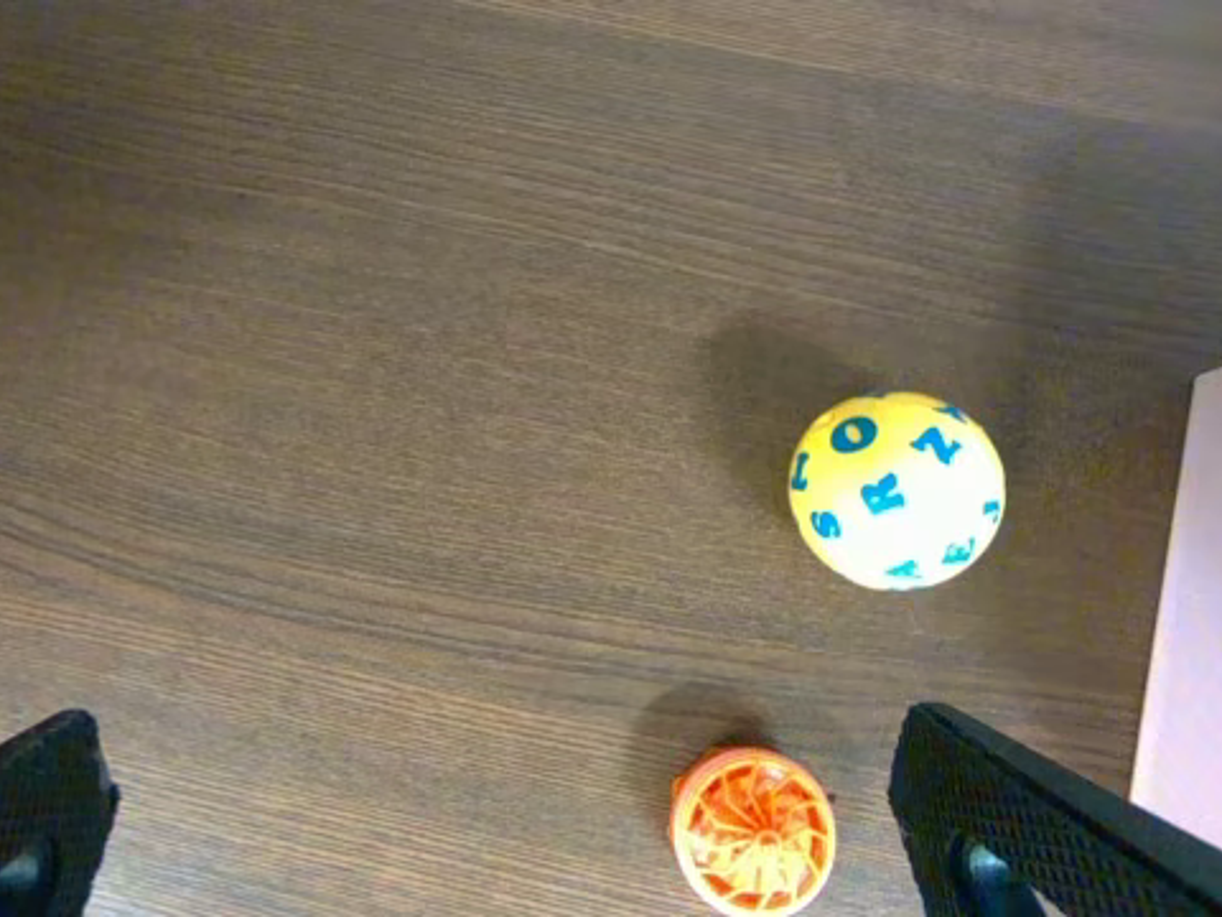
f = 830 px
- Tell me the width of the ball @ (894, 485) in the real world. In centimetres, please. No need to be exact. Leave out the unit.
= 6
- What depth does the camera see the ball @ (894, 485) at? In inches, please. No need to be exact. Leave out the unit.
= 10
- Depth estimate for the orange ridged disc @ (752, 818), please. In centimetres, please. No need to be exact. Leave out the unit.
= 26
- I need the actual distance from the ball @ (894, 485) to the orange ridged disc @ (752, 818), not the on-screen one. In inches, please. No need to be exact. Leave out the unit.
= 5
